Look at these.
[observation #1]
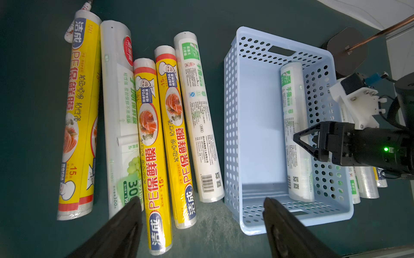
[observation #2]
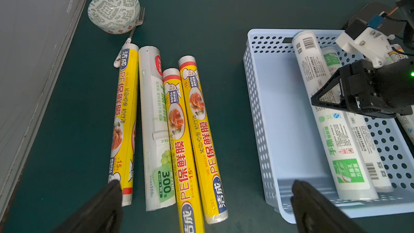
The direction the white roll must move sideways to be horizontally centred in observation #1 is left.
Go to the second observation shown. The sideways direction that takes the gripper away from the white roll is left.
